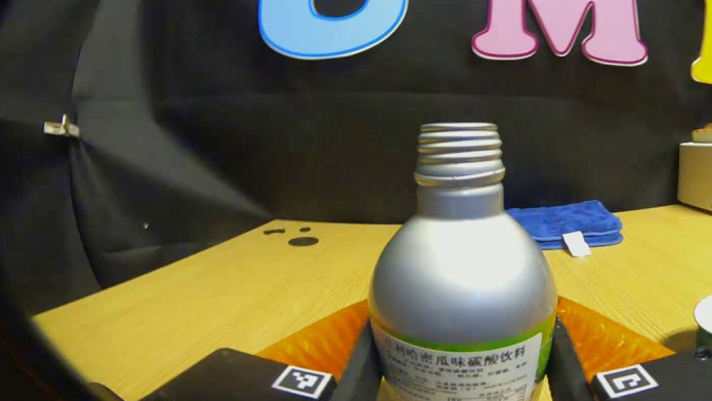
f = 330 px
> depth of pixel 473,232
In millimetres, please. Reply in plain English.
Pixel 473,232 is at a depth of 89 mm.
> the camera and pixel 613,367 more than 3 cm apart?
Yes
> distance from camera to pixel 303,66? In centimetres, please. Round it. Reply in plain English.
From the lens, pixel 303,66 is about 55 cm away.
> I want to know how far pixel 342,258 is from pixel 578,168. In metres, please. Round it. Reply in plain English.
As the crow flies, pixel 342,258 to pixel 578,168 is 0.46 m.
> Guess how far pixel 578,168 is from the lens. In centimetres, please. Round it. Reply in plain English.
The distance from the camera to pixel 578,168 is 50 cm.
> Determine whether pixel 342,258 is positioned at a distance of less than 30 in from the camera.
Yes
